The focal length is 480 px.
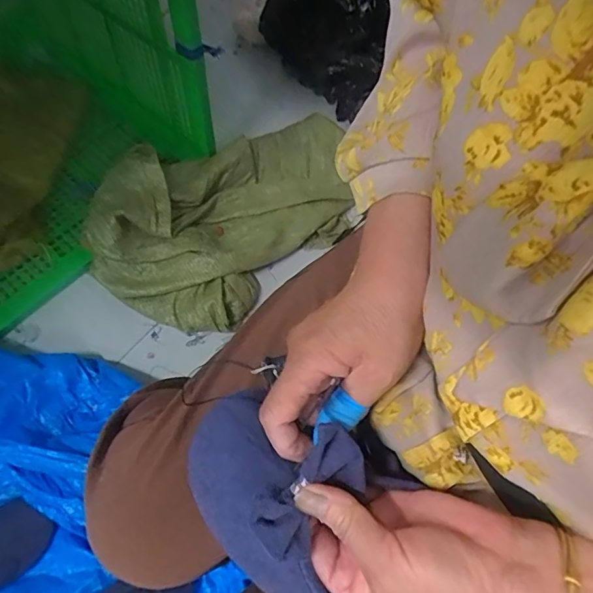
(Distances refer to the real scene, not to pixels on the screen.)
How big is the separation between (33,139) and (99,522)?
40.73 inches

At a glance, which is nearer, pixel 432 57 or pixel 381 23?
pixel 432 57

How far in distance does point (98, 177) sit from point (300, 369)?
0.893 meters

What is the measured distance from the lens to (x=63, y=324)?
86.1cm

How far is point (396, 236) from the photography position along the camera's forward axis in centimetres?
28.8

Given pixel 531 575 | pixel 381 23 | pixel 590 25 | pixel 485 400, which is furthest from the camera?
pixel 381 23

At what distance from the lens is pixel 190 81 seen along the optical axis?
0.853 m

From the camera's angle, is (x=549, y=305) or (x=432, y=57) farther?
(x=432, y=57)

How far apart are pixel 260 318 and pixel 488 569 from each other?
0.243 m

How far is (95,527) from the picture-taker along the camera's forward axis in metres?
0.316

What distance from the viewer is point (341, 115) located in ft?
3.655

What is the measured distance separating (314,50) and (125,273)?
0.696 m

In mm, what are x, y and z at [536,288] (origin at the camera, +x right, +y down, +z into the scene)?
(95, -3, 189)

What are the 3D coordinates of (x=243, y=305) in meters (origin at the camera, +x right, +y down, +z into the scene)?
(-0.096, 0.016, 0.868)

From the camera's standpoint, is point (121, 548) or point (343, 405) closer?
point (343, 405)

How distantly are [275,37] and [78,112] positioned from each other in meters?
0.473

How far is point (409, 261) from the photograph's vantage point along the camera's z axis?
278mm

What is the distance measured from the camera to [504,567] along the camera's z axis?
0.733ft

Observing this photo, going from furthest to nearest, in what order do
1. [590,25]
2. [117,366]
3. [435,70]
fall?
[117,366], [435,70], [590,25]

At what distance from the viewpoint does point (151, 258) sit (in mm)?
895

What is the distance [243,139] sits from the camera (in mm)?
1025

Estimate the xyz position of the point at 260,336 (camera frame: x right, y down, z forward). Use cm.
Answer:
(-2.9, 3.2, 37.9)

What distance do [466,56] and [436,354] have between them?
5.81 inches
